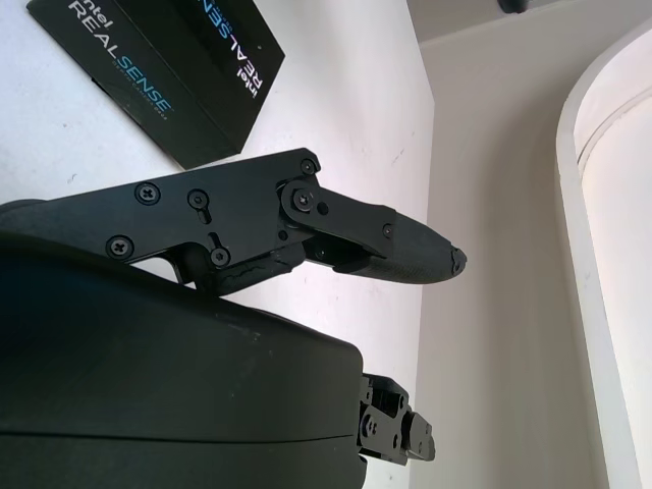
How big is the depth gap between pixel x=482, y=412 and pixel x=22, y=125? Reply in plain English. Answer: Pixel x=482, y=412 sits 15.0 inches further back.
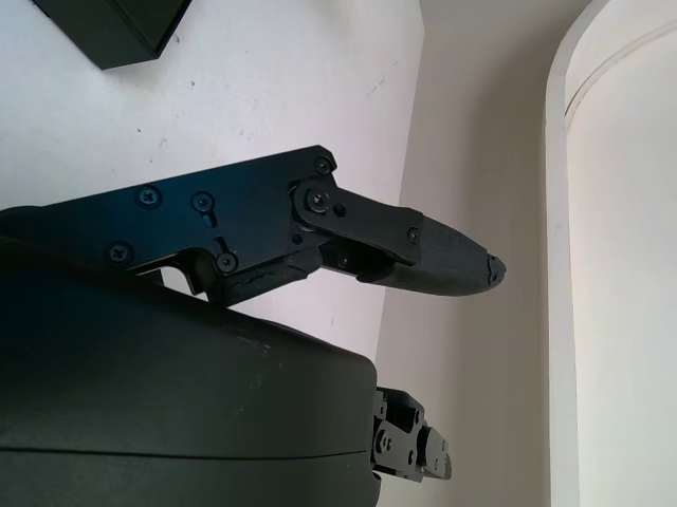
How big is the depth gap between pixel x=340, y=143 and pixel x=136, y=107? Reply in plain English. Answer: Pixel x=340, y=143 sits 10.0 inches further back.
